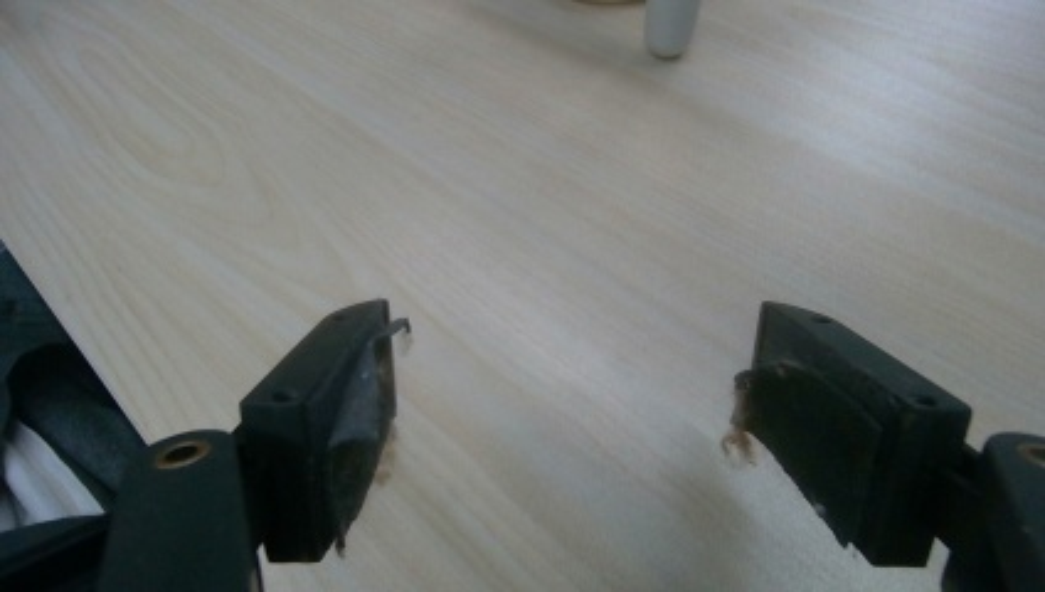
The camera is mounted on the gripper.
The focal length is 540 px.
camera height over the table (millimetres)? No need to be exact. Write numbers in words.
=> One hundred thirty millimetres.
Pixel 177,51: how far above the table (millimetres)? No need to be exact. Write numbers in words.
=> Zero millimetres.
